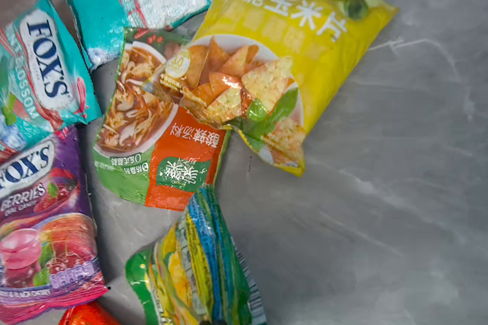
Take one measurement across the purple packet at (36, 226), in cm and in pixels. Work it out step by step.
Actual size ~ 14.0 cm
Edges: (22, 152), (52, 308)
Size in pixels = sqrt((52 - 22)**2 + (308 - 152)**2) = 159 px
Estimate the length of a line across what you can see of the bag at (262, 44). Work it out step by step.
Actual size ~ 10.3 cm
Edges: (208, 12), (338, 89)
Size in pixels = sqrt((338 - 208)**2 + (89 - 12)**2) = 151 px
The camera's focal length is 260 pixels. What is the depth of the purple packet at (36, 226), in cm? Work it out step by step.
Distance from the camera = focal length * actual size / size in pixels = 260 * 14.0 / 159 = 22.9 cm
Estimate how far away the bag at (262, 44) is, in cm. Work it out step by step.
Distance from the camera = focal length * actual size / size in pixels = 260 * 10.3 / 151 = 17.7 cm
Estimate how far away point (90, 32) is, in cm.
24.3
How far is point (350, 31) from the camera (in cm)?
15.8
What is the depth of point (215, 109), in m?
0.181
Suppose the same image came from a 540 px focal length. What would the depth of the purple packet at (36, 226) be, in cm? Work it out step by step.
Distance from the camera = focal length * actual size / size in pixels = 540 * 14.0 / 159 = 47.5 cm
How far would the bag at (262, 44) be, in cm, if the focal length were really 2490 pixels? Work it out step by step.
Distance from the camera = focal length * actual size / size in pixels = 2490 * 10.3 / 151 = 169.8 cm
